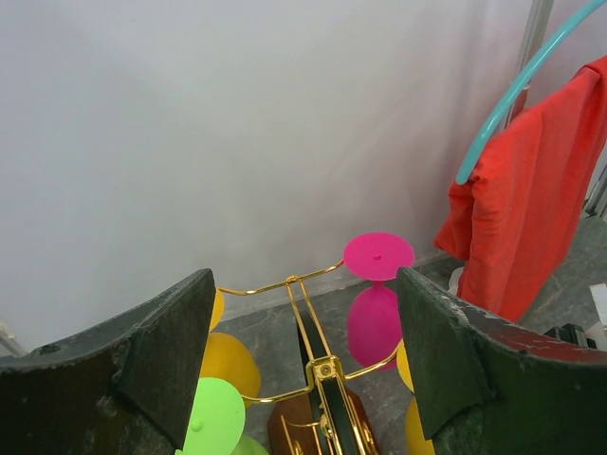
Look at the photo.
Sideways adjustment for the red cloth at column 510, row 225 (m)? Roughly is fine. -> Right by 0.22m.
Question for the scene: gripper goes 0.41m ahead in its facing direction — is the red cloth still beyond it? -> No.
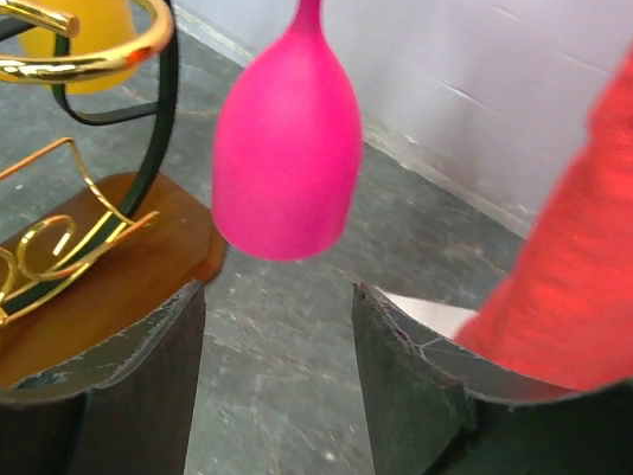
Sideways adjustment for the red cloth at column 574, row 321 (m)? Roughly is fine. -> Right by 0.10m.
